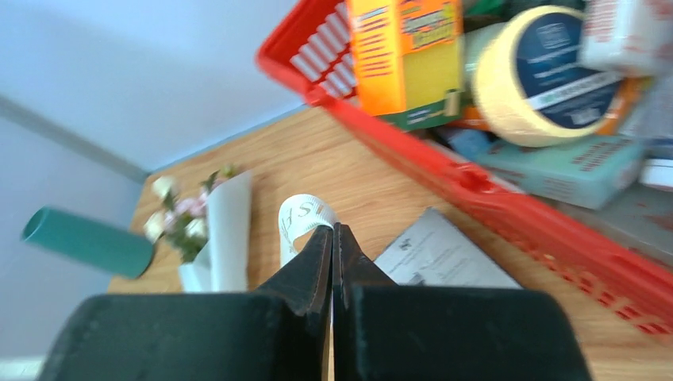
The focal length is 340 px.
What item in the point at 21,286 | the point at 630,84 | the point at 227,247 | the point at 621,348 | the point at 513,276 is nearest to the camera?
the point at 630,84

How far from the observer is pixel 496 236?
0.383 meters

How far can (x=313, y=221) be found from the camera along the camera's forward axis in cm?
14.2

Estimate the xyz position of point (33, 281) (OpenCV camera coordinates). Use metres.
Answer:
(-0.645, 0.200, 0.726)

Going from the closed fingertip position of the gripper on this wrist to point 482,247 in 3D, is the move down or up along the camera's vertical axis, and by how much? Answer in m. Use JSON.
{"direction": "down", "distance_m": 0.049}

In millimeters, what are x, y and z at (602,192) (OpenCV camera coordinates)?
(190, 3, 237)

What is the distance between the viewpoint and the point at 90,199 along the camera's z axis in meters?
0.858

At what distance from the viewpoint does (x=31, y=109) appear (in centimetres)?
77.4

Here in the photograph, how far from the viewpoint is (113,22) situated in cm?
57.7

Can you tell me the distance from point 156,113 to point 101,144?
0.784ft

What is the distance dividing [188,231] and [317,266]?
1.798ft

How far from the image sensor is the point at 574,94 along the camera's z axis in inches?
9.97

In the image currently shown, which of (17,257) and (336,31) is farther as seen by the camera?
(17,257)

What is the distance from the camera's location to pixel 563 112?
25.4 cm

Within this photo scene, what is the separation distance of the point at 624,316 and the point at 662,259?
0.083m

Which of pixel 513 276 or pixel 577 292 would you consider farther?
pixel 513 276

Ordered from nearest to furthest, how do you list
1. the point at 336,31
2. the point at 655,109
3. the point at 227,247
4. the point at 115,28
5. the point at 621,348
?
the point at 655,109, the point at 621,348, the point at 336,31, the point at 227,247, the point at 115,28

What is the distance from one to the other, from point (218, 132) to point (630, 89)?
2.488ft

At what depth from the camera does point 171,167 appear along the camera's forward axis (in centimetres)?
89.4

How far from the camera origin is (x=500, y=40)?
10.43 inches

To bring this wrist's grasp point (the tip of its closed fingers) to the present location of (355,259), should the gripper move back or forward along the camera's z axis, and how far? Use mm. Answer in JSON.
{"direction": "back", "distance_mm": 51}

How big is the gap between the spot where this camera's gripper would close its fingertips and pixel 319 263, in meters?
0.054

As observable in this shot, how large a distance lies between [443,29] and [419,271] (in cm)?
24.9

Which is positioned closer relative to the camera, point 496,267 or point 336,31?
point 496,267

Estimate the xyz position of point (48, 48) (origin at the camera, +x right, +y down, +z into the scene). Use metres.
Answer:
(-0.533, -0.261, 0.630)

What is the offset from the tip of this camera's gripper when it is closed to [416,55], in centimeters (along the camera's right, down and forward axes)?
(7.6, -12.9, 13.6)

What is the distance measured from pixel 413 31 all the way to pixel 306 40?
0.155 m
